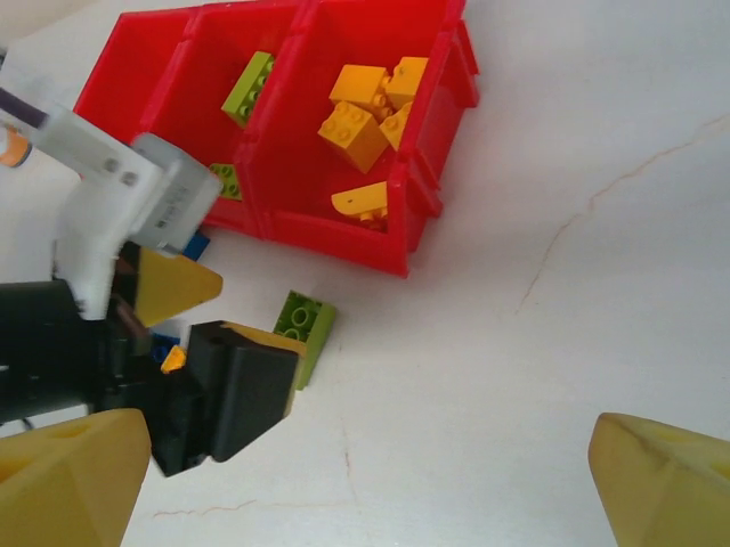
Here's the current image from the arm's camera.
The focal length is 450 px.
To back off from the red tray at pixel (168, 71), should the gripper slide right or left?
right
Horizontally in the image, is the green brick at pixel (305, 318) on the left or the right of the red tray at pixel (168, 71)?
right
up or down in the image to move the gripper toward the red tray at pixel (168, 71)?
up
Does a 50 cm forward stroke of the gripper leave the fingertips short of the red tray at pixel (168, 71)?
no
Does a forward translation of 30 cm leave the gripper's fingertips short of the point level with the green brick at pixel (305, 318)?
no
